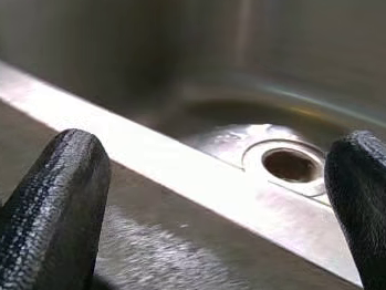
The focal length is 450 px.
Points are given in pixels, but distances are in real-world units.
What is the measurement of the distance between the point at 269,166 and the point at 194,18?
0.207 meters

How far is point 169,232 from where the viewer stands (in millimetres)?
123

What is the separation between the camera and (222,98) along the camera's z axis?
0.596 m

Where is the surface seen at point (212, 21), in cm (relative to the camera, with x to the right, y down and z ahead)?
(2.4, -15.8, 56.7)

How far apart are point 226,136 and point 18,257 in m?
0.495

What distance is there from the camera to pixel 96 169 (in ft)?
0.293

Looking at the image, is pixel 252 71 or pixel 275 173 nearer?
pixel 275 173

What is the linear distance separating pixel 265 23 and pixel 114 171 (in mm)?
470

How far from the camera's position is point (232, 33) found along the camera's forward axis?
57.8 centimetres

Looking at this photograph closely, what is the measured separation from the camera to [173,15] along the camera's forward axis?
0.540 metres

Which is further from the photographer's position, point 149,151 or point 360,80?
point 360,80

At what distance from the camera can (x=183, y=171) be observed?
0.147 meters

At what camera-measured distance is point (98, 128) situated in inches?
6.56

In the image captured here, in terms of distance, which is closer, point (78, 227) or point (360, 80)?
point (78, 227)

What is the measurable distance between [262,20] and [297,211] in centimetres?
47.6

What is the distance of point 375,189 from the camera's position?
0.083 metres

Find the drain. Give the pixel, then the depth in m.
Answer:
(290, 163), 0.515 m

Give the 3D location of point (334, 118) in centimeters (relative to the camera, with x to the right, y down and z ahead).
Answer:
(17.5, -3.3, 55.9)
